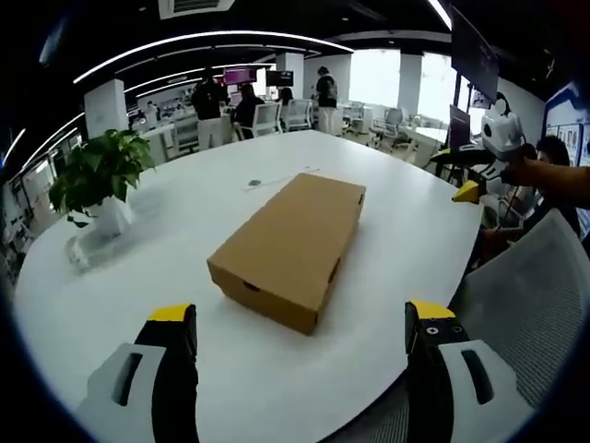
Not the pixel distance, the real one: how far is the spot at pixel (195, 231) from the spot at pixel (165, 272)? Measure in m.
0.13 m

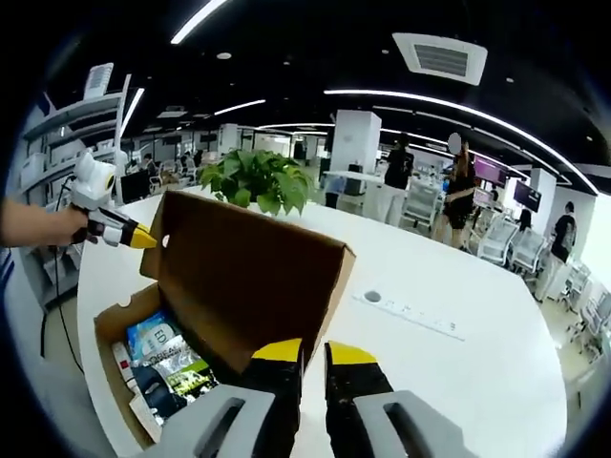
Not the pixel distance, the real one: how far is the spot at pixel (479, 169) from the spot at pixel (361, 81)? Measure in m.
2.70 m

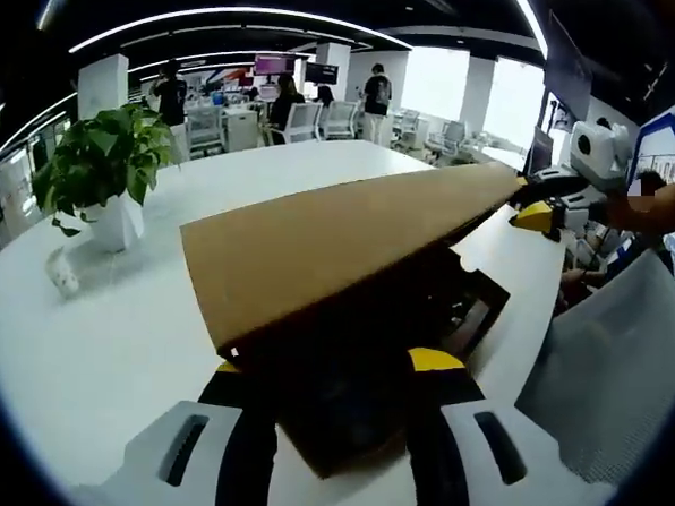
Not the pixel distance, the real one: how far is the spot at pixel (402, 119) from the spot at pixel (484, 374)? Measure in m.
4.89 m

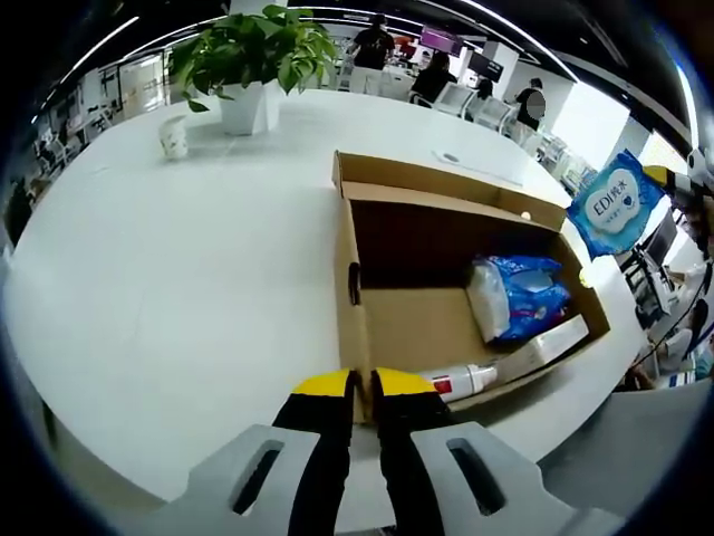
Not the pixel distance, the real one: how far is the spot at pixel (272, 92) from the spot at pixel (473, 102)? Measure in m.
3.23 m

